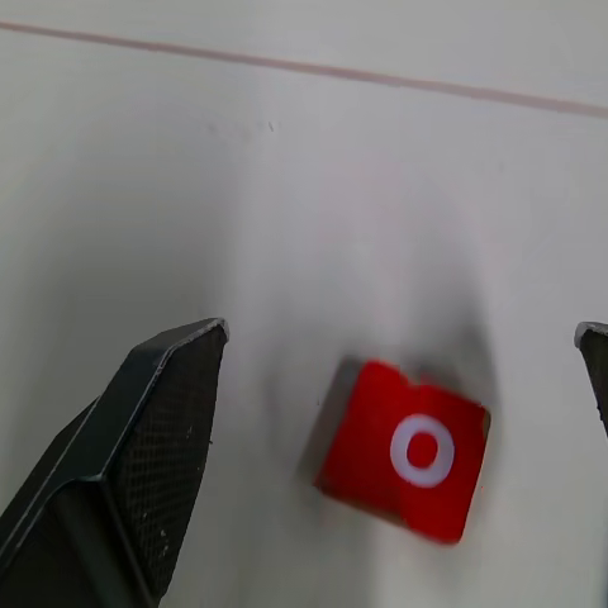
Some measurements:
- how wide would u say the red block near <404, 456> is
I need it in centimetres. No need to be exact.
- Around 3 cm across.
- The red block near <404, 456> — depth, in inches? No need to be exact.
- Estimated at 4 in.
